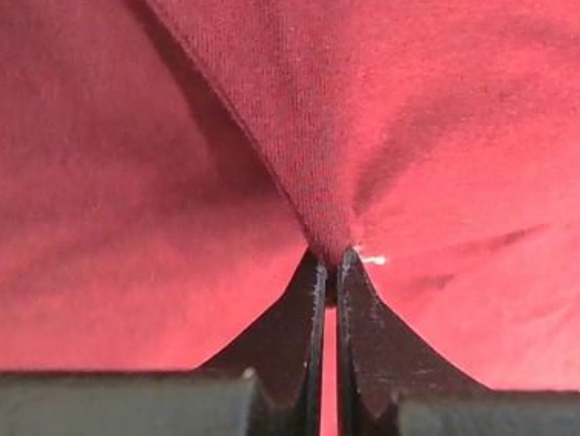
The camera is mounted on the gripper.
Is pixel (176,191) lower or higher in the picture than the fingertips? higher
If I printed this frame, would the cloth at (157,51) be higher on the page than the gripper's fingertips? yes
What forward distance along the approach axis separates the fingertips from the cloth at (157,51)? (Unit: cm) 1.6 centimeters
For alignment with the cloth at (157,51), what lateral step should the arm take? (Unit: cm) left 3.5 centimeters
